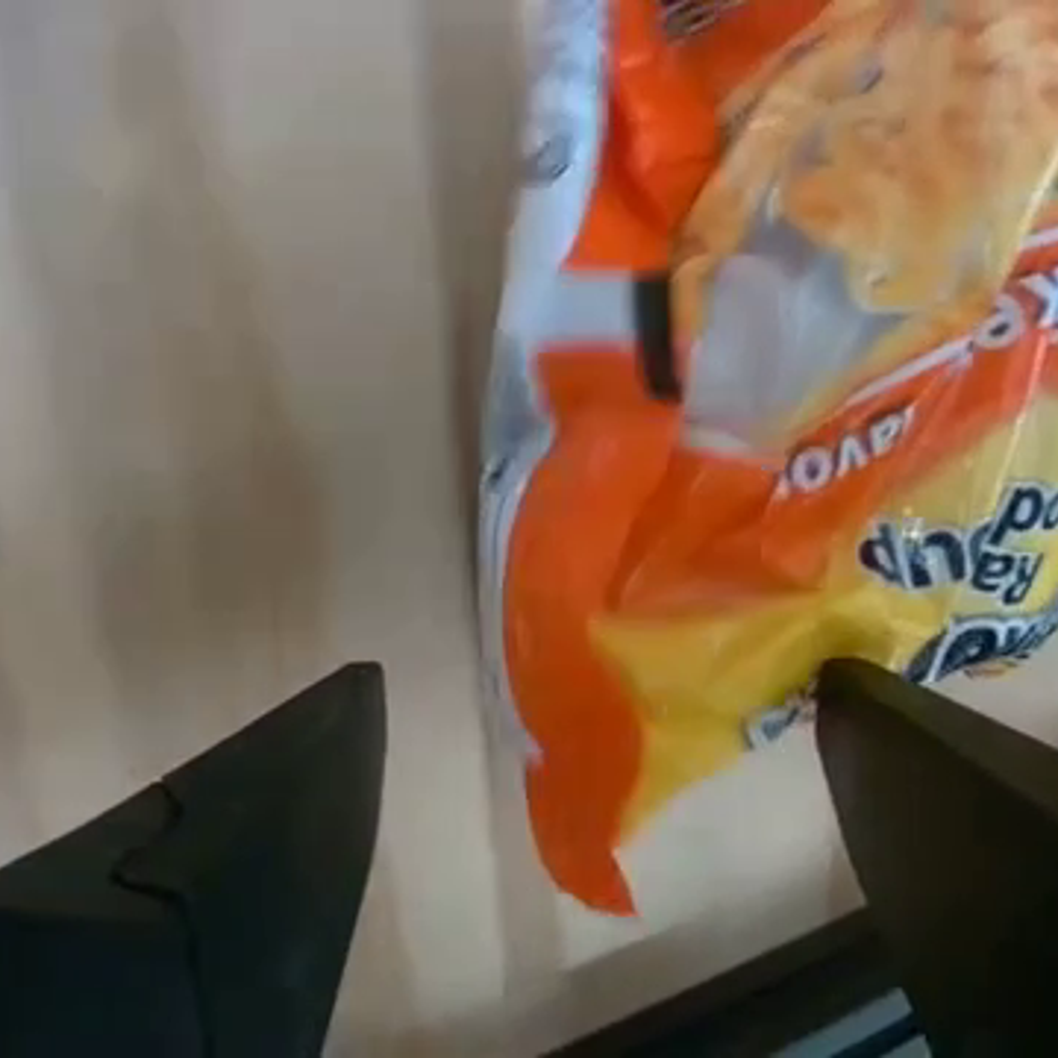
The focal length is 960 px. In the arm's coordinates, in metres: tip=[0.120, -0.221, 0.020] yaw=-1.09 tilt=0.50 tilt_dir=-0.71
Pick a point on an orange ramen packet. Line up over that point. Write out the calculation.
Orange ramen packet: pixel (850, 383)
Spot straight below the gripper: (620, 704)
Gap right in the picture ≈ 0.023 m
Gap up in the picture ≈ 0.036 m
Picture right, in the arm's axes = (cos(yaw), sin(yaw)) = (cos(-1.09), sin(-1.09)) = (0.462, -0.887)
Picture up, in the arm's axes = (-sin(yaw), cos(yaw)) = (0.887, 0.462)
Move = gap right × picture right + gap up × picture up = 0.023 × (0.462, -0.887) + 0.036 × (0.887, 0.462) = (0.043, -0.004) m
New position = tip + move = (0.120, -0.221) + (0.043, -0.004) = (0.163, -0.225) m
Distance to move = √(0.043² + (-0.004)²) = 0.043 m
Lined up before moving (within 0.02 m)? 0.043 ≥ 0.02, so no
